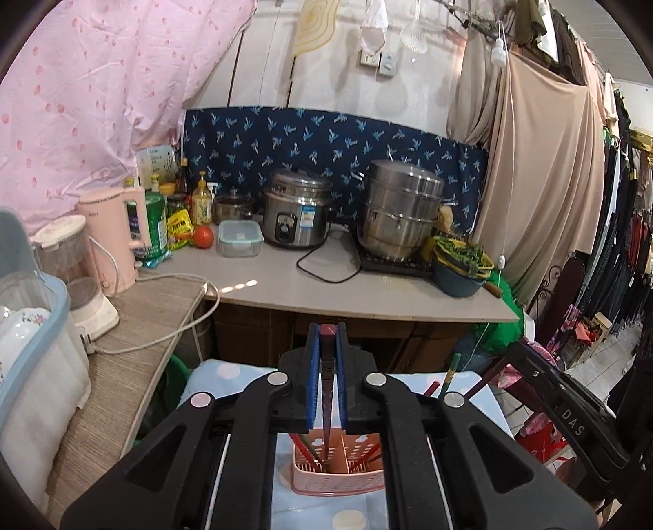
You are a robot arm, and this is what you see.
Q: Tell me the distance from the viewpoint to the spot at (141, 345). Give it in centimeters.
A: 36.4 centimeters
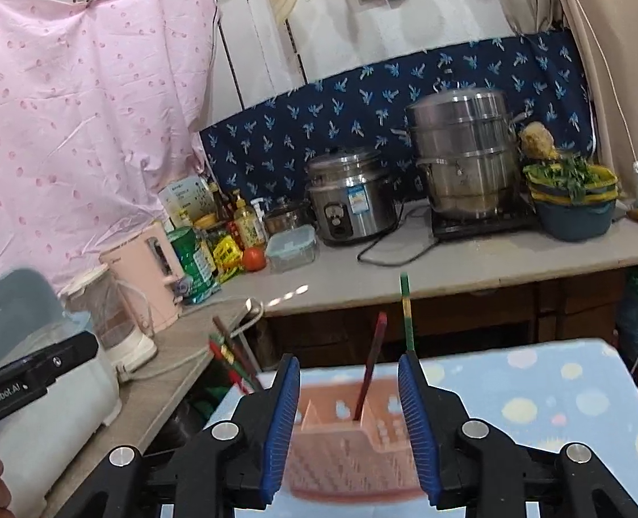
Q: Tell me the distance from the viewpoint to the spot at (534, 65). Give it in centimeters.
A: 85.7 centimeters
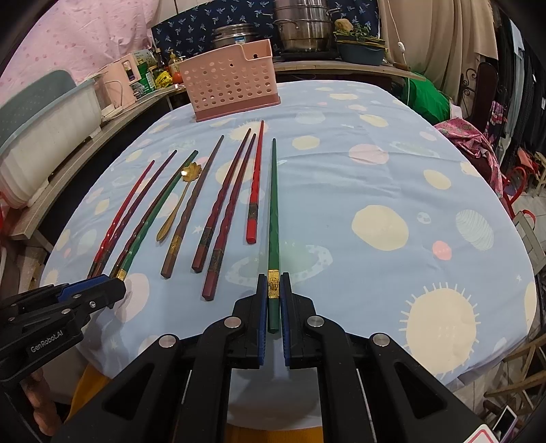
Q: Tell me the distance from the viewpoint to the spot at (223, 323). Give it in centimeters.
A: 7.3 centimeters
